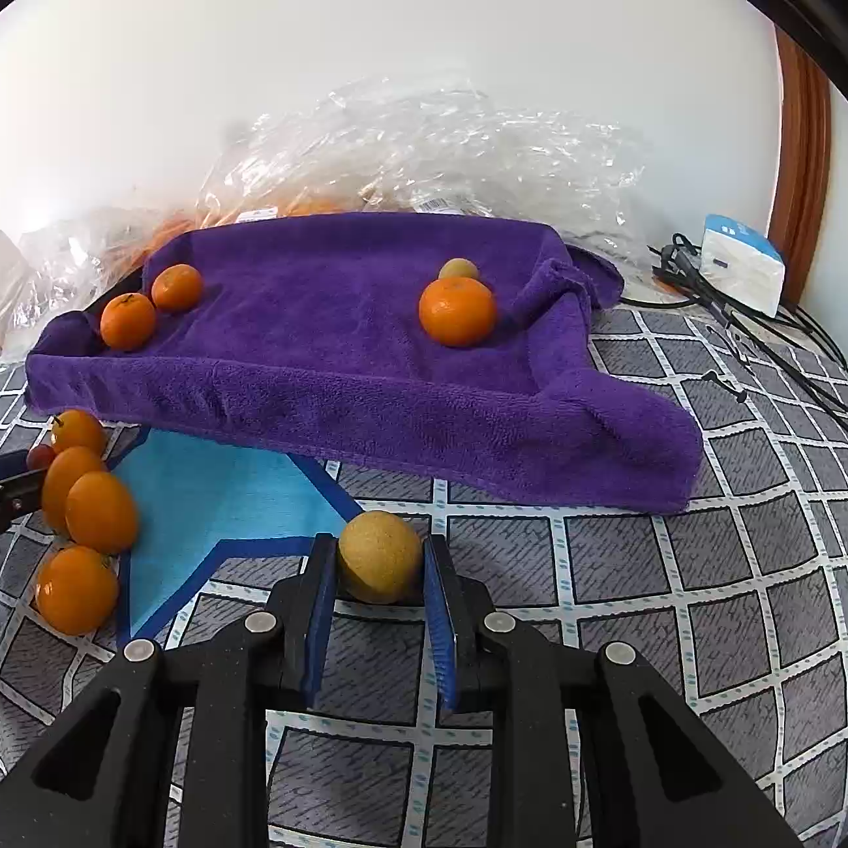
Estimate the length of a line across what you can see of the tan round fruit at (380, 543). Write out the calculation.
Physical size ≈ 2.7 cm
Edge pixels: (380, 511), (380, 603)
Size in the image = 603 - 511 = 92 px
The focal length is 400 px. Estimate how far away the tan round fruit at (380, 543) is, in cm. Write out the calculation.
Depth = focal length × physical size / size in the image = 400 × 2.7 / 92 = 11.7 cm
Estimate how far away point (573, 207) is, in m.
0.30
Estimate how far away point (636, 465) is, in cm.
12.1
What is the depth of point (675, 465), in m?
0.12
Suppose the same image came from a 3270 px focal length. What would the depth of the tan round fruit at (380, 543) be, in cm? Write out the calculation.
Depth = focal length × physical size / size in the image = 3270 × 2.7 / 92 = 96.0 cm
